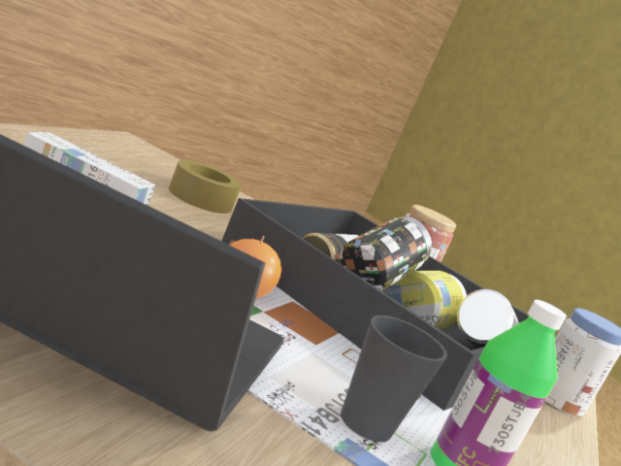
If I'm looking through this camera, how far away is the laptop @ (128, 289)?
46.4cm, roughly.
Quick one: depth of the box @ (90, 165)?
Somewhere near 95.5cm.
Okay, how far behind the bottle @ (502, 393) does the spot at (157, 201) sit?
45.1cm behind.
Straight-line distance, the laptop @ (128, 289) to the box @ (90, 165)?
The distance is about 54.3cm.
Please tell me the depth of the spot at (481, 318) as seen from the camera.
It's about 88.4cm away.
Which of these two is further from the camera: the spot at (396, 383), the spot at (21, 448)?
The spot at (396, 383), it's more distant.
How far would I have to move to get from the bottle @ (502, 393) to the spot at (481, 318) in a straight line?
That's roughly 29.9cm.
